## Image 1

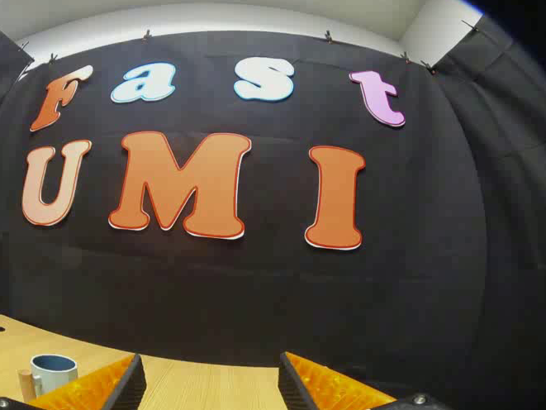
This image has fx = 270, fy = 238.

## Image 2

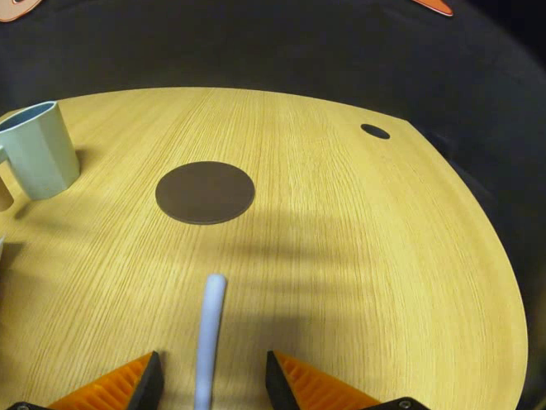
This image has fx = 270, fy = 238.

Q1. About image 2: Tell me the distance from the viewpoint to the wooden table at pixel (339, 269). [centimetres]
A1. 19.2 cm from the camera.

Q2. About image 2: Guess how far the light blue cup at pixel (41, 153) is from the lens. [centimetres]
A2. That's 16.8 cm.

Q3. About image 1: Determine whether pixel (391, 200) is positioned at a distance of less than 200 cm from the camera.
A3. Yep

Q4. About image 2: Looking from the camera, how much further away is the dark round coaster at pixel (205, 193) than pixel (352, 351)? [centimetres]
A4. The dark round coaster at pixel (205, 193) sits 9.0 cm further back.

